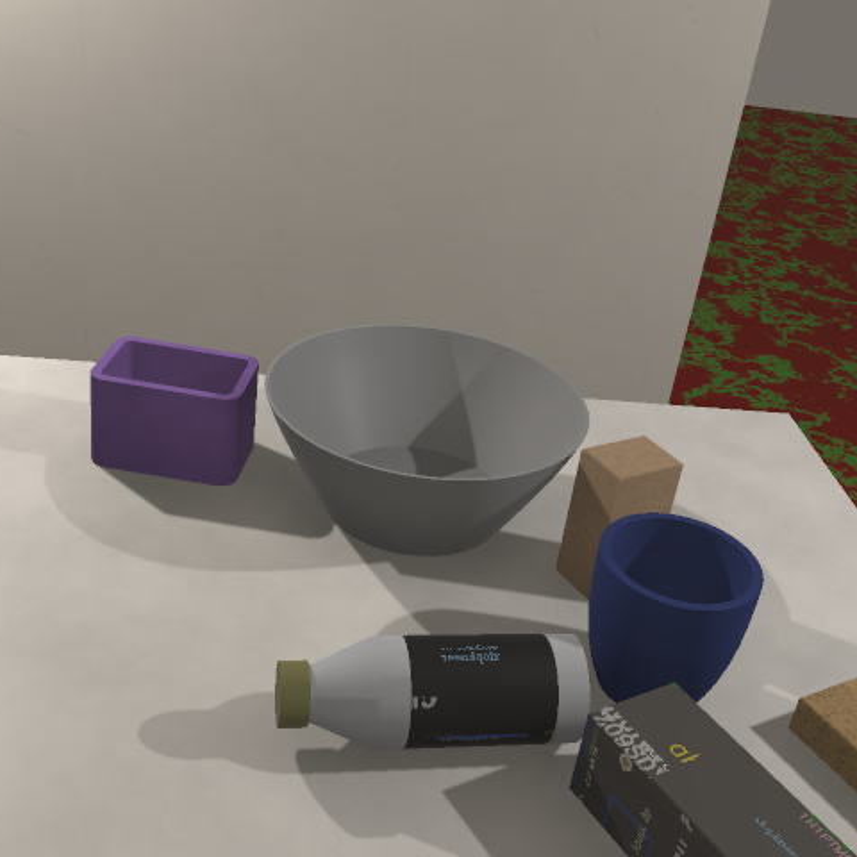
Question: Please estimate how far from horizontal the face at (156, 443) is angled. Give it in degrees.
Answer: around 90 deg

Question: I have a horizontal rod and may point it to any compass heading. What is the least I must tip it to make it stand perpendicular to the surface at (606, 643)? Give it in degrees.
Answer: around 9 deg

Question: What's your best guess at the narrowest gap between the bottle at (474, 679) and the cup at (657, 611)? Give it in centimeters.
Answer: around 1.7 cm

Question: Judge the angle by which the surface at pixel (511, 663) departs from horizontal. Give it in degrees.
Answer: around 20 deg

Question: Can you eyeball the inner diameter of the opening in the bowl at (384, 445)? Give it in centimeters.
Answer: around 18.7 cm

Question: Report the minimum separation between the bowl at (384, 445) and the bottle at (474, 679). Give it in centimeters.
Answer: around 8.7 cm

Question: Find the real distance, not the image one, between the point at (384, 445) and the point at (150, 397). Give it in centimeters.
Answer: around 15.8 cm

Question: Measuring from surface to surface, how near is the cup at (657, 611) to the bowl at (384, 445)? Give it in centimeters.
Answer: around 5.7 cm

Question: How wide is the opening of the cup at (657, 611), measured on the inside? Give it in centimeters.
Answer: around 7.1 cm

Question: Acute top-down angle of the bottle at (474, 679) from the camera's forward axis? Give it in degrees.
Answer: around 77 deg

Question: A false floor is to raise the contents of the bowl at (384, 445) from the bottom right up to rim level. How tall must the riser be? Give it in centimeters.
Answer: around 7.1 cm

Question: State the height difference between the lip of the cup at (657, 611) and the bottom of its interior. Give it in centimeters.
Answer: around 7.7 cm

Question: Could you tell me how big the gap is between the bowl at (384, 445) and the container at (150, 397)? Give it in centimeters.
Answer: around 1.9 cm

